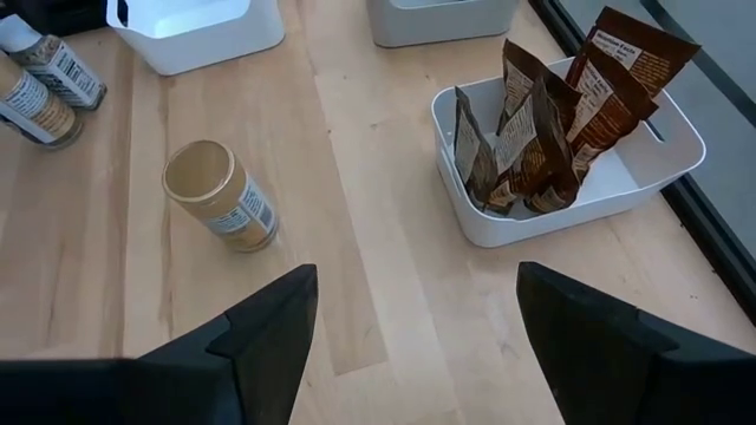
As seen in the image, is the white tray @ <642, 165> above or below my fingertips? above
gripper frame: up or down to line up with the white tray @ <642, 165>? down
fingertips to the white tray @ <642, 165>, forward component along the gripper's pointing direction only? 257 millimetres
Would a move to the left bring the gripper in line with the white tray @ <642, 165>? no
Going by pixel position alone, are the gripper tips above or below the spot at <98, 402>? above
